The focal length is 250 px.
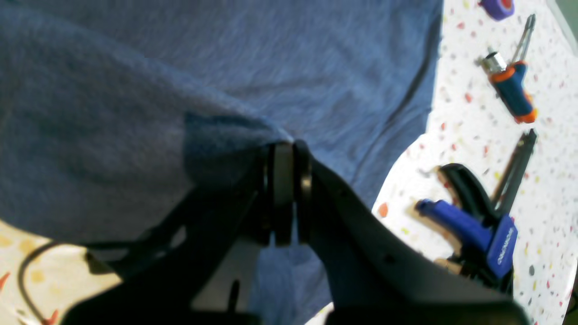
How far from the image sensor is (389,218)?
21.4 cm

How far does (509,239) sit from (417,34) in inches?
8.47

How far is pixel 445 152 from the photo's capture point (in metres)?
0.250

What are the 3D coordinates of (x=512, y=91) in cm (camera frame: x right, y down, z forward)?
(26.5, -8.6, 29.3)

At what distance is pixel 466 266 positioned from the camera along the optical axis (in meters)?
0.228

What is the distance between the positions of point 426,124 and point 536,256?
0.233 m

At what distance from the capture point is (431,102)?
0.796ft

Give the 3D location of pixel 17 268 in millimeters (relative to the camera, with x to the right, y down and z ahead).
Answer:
(-130, 50, 115)

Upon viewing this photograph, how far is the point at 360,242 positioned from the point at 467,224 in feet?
0.697

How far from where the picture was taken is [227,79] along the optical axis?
15.8cm

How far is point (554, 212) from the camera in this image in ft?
1.063

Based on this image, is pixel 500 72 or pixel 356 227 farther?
pixel 500 72

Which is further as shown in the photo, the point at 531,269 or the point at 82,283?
the point at 531,269

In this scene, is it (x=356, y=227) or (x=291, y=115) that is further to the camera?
(x=291, y=115)

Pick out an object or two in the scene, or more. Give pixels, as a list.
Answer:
- fabric (216, 135)

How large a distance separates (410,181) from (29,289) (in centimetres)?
26.5

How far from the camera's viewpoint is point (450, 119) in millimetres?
259

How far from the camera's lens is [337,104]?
0.194 metres
